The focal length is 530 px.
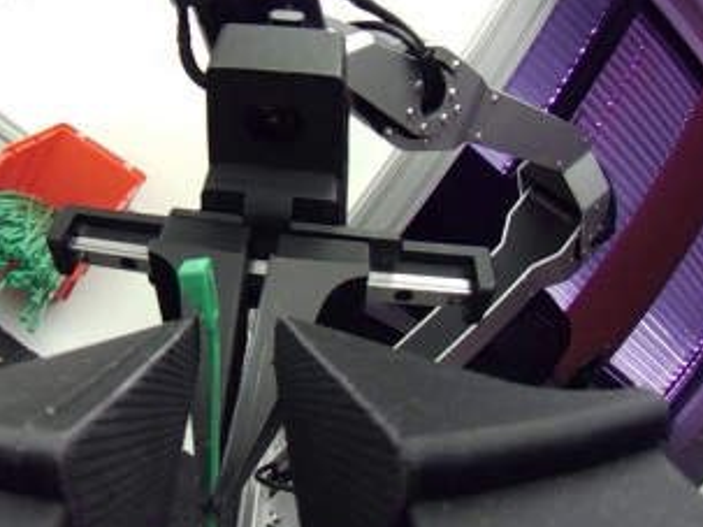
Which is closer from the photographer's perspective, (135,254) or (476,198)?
(135,254)

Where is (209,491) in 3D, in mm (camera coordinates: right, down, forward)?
(-33, 59, 123)

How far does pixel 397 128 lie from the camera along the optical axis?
26.7cm

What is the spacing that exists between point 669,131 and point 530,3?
246.9cm

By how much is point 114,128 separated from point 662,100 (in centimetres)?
287.1

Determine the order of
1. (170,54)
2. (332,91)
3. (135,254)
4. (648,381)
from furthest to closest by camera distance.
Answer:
(648,381) > (170,54) > (135,254) > (332,91)

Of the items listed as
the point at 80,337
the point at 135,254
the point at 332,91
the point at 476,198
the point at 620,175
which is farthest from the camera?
the point at 620,175

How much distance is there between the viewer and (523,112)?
32.2 cm

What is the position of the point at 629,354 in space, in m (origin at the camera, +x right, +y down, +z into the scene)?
(1.705, 0.588, 2.853)

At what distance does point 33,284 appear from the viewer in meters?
0.405

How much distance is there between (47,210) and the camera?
1.746 feet

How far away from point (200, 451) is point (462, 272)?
0.363 ft

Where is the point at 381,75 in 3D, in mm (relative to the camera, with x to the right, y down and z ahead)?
(17, -88, 239)

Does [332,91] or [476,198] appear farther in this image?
[476,198]

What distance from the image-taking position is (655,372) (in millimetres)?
2930

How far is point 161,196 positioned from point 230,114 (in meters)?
0.667

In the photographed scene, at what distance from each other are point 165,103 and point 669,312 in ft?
10.219

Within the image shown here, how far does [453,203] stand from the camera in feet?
6.237

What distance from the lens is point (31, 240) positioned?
42.6cm

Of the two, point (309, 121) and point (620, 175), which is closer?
point (309, 121)

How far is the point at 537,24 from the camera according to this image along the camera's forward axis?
0.707 metres

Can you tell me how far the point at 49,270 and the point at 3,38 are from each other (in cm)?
50.7

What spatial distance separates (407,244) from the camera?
189mm
